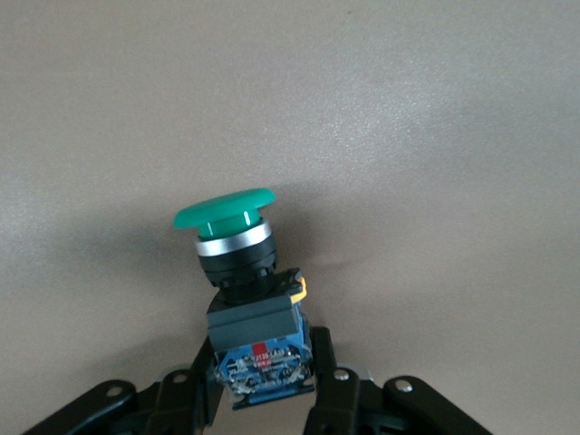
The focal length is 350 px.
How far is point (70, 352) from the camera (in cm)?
15.5
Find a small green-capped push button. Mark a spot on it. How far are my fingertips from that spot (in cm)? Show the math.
Where the fingertips would meet: pixel (268, 346), depth ≈ 16.4 cm
Small green-capped push button: pixel (222, 217), depth ≈ 12.0 cm
Ahead = object depth - fingertip depth = 12.0 - 16.4 = -4.4 cm
Right of the fingertips ≈ -1.3 cm
Down from the fingertips ≈ -6.0 cm
Straight-line distance = sqrt(ahead^2 + right^2 + down^2) = sqrt((-4.4)^2 + (-1.3)^2 + (-6.0)^2) = 7.6 cm
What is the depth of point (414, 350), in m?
0.155
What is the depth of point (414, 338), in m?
0.155
